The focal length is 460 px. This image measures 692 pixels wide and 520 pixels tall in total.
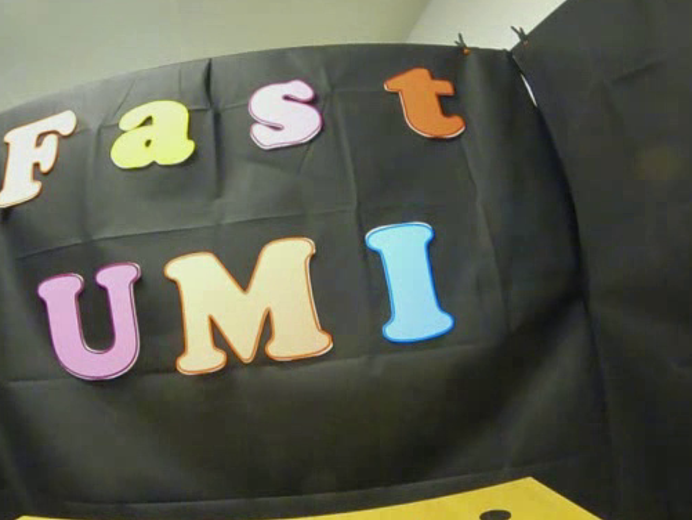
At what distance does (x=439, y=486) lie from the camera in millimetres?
891

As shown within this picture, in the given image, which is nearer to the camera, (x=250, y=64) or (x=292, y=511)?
(x=292, y=511)

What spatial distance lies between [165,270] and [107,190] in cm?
32.1

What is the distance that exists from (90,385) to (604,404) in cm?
125.9

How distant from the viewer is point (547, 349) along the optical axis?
1006mm

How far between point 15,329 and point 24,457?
376 mm

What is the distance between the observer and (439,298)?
101.2cm

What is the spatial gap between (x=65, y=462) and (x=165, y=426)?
29.5 centimetres

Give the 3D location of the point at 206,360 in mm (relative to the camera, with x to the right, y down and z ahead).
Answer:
(-304, 242, 940)

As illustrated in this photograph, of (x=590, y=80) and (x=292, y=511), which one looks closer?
(x=292, y=511)

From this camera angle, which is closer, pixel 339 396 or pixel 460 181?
pixel 339 396

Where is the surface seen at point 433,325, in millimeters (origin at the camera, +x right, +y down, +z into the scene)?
(194, 157, 991)

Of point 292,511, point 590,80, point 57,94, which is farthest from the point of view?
point 57,94

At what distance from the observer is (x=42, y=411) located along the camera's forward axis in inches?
34.00

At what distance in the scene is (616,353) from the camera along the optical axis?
3.116ft

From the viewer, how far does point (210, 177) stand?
3.602 feet

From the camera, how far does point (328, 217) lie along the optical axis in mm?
1077

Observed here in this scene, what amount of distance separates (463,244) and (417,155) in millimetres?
289

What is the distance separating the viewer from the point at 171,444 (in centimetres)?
87.4

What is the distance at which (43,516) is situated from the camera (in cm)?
77.1

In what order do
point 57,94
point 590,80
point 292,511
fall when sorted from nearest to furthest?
1. point 292,511
2. point 590,80
3. point 57,94

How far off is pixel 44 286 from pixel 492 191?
1142mm

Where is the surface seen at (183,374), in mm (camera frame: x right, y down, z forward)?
(-358, 276, 927)
